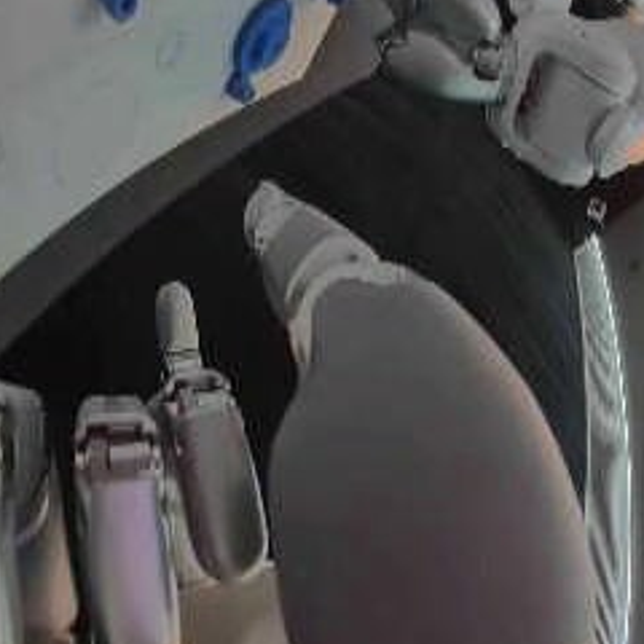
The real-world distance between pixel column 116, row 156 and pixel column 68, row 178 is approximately 4.1 centimetres.
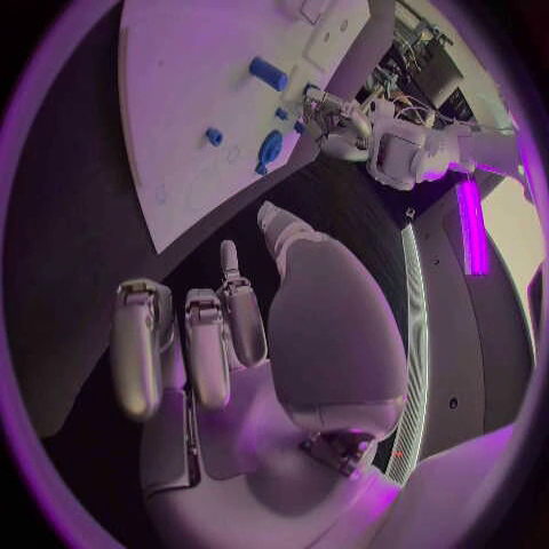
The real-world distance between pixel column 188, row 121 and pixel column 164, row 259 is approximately 19.0 centimetres.
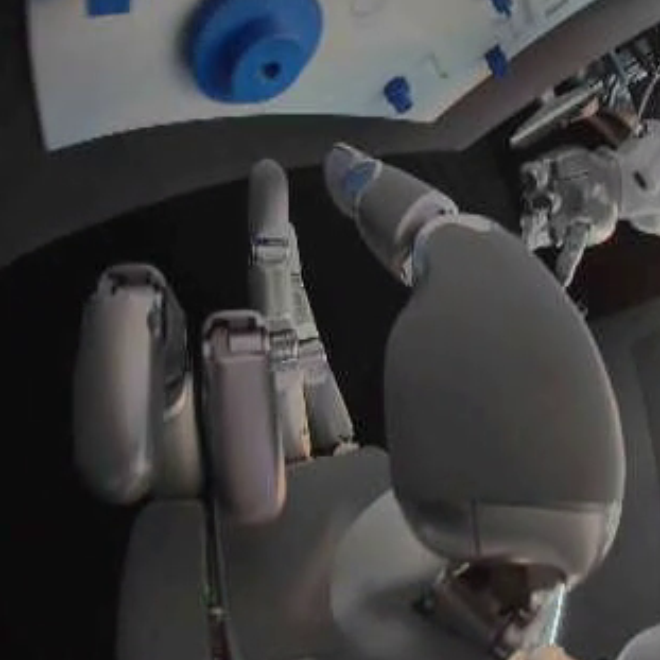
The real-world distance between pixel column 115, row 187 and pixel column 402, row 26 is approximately 19.6 centimetres.
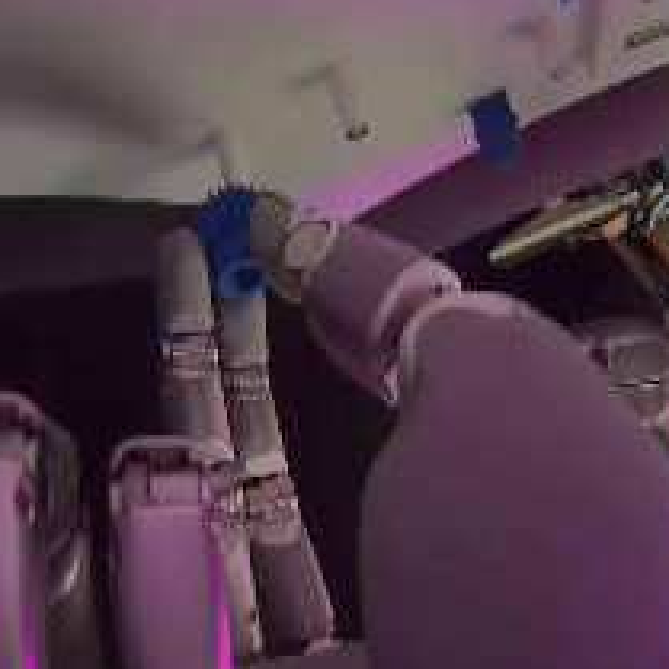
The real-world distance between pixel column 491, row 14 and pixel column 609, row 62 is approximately 8.4 centimetres.
